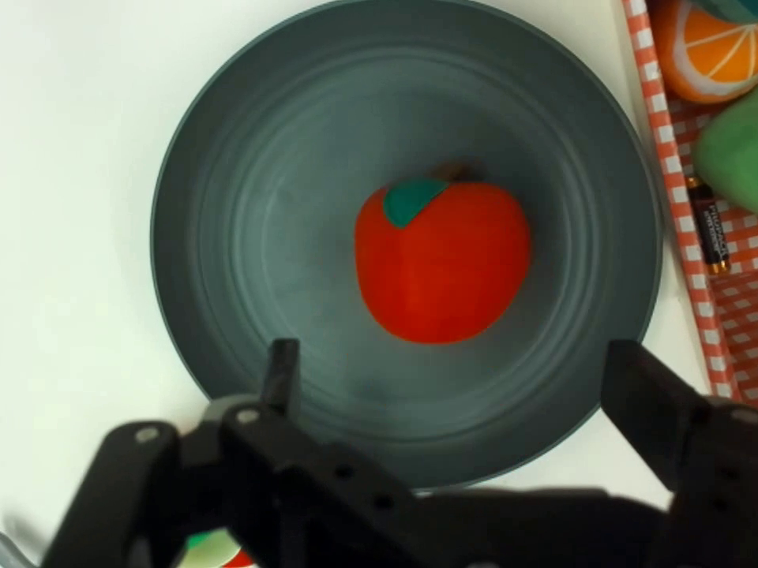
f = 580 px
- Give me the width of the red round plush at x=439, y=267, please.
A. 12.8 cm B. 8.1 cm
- B. 8.1 cm
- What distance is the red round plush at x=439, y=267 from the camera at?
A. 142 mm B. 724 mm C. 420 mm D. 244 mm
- D. 244 mm
